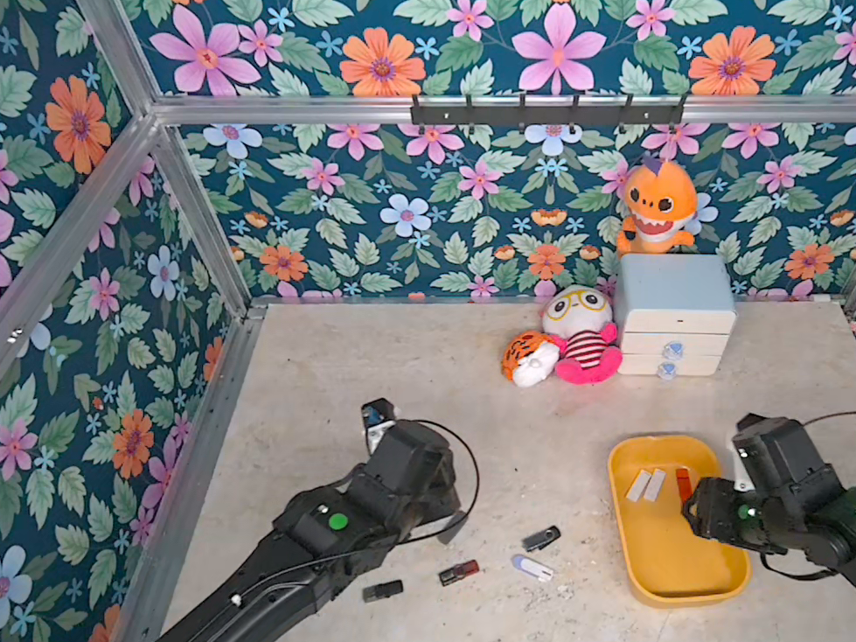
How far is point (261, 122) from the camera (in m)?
0.988
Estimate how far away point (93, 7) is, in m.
0.824
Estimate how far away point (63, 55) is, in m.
0.799
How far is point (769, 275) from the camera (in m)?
1.225
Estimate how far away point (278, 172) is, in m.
1.052
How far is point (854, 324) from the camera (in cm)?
124.4
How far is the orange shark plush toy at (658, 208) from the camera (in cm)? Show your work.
Edges: (624, 208), (693, 208)
Actual size: about 10.5 cm
Size in pixels = 693 - 624 = 69 px
Focal length: about 640 px
Distance = focal length * actual size / size in pixels = 640 * 10.5 / 69 = 97.4 cm
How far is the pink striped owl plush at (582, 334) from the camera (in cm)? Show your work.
Edges: (571, 284), (592, 385)
Actual size: about 18.3 cm
Size in pixels = sqrt((592 - 571)^2 + (385 - 284)^2) = 103 px
Distance = focal length * actual size / size in pixels = 640 * 18.3 / 103 = 113.7 cm
